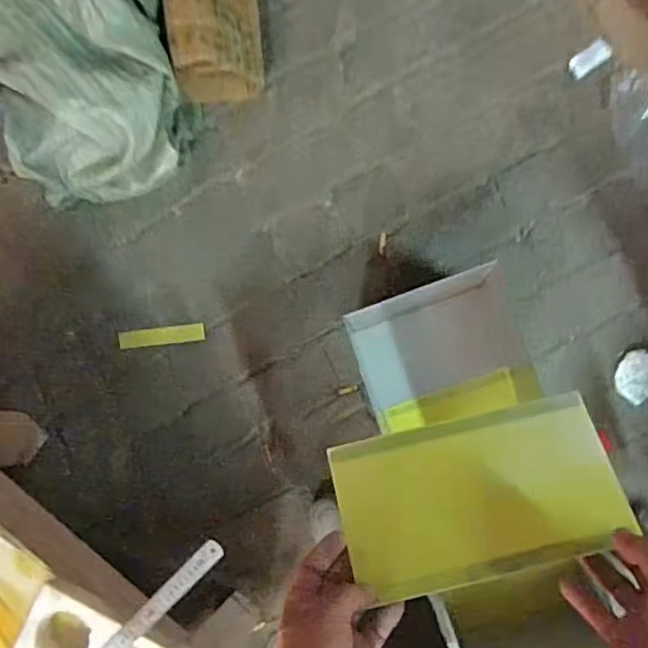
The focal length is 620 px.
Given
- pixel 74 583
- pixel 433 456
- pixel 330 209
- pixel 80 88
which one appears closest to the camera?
pixel 433 456

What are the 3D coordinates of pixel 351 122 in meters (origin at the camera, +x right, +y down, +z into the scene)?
(0.059, -0.366, 1.297)

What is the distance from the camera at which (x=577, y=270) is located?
3.955 feet

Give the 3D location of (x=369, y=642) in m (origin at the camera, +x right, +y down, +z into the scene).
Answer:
(0.041, 0.281, 0.502)

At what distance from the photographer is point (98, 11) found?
44.61 inches

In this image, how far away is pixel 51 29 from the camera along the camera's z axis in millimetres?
1129

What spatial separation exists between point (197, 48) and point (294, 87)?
0.20 meters

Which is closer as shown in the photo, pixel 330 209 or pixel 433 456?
pixel 433 456

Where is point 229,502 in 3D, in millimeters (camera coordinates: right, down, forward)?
(-190, 374, 1230)

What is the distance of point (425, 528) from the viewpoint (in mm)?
567

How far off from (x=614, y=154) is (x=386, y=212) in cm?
43.3

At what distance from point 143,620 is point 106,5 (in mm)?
969

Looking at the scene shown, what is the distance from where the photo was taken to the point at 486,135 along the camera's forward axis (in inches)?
49.55

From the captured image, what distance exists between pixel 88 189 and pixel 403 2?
2.267 ft

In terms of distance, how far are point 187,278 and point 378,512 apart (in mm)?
855

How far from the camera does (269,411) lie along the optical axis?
1266 millimetres

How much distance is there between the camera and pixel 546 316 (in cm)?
119.9

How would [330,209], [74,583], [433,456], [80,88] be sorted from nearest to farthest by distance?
[433,456] → [74,583] → [80,88] → [330,209]

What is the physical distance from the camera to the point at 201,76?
130.4 cm

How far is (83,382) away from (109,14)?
26.10 inches

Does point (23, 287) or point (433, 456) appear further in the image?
point (23, 287)

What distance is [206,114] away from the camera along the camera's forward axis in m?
1.32
